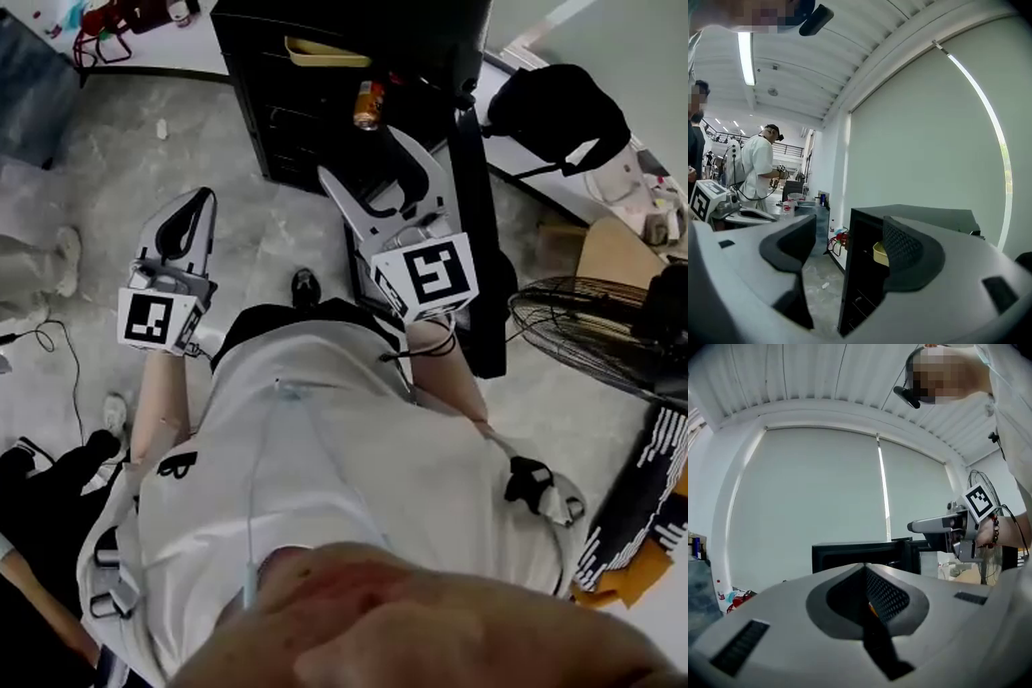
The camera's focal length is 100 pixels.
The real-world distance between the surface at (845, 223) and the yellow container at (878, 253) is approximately 133.9 cm.
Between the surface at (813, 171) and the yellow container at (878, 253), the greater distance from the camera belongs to the surface at (813, 171).
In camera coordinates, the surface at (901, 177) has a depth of 89.2 cm.
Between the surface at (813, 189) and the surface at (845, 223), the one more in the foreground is the surface at (845, 223).
